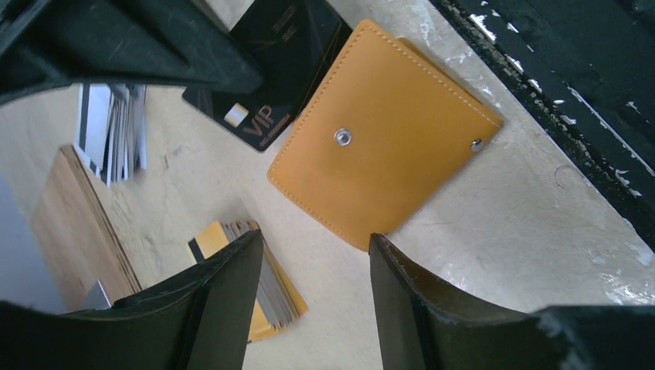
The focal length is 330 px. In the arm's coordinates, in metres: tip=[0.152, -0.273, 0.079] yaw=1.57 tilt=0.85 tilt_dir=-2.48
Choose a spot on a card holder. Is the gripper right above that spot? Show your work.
Card holder: at (391, 126)
Going straight down, the gripper lands at: (366, 217)
Gap right in the picture: about 0.016 m
Gap up in the picture: about 0.050 m
Picture right, in the arm's axes = (cos(yaw), sin(yaw)) = (cos(1.57), sin(1.57)) = (0.001, 1.000)
Picture up, in the arm's axes = (-sin(yaw), cos(yaw)) = (-1.000, 0.001)
Move = gap right * picture right + gap up * picture up = 0.016 * (0.001, 1.000) + 0.050 * (-1.000, 0.001) = (-0.050, 0.016) m
Goal = tip + move = (0.152, -0.273) + (-0.050, 0.016) = (0.102, -0.257) m
Distance to move = sqrt((-0.050)^2 + 0.016^2) = 0.052 m
Lined up (within 0.02 m)? 0.052 >= 0.02, so no
